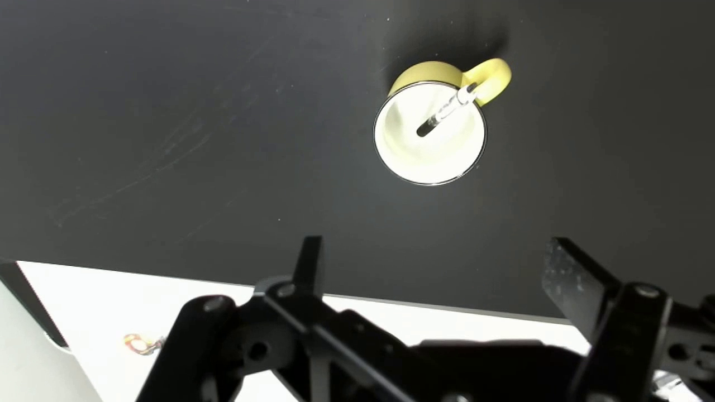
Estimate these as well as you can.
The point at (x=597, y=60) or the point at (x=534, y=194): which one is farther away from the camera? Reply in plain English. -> Looks like the point at (x=534, y=194).
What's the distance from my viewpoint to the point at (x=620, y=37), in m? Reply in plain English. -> The camera is 0.370 m from the point at (x=620, y=37).
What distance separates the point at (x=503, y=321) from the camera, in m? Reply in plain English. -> Maybe 0.592 m.
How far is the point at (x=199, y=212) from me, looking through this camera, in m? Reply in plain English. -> 0.567 m or so.
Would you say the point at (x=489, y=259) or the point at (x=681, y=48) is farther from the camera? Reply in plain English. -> The point at (x=489, y=259) is deeper.
